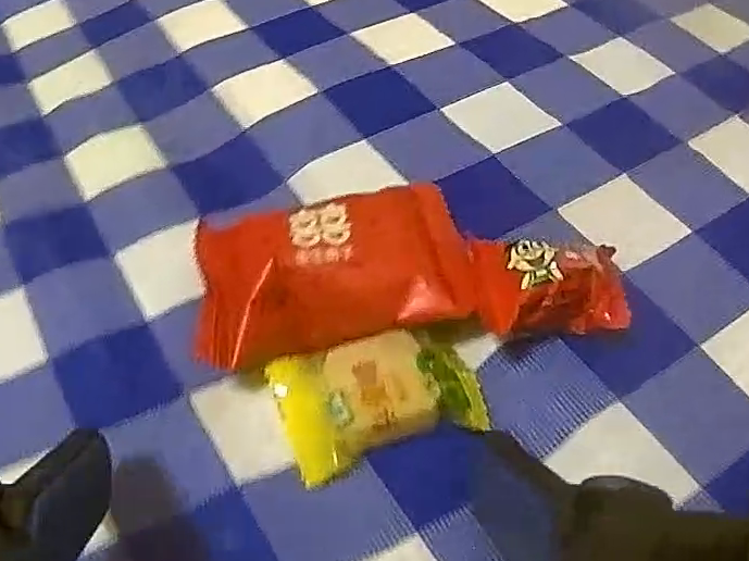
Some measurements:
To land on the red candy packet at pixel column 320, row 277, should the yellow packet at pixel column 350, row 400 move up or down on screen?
Up
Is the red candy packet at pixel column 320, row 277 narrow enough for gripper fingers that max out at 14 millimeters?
Nope
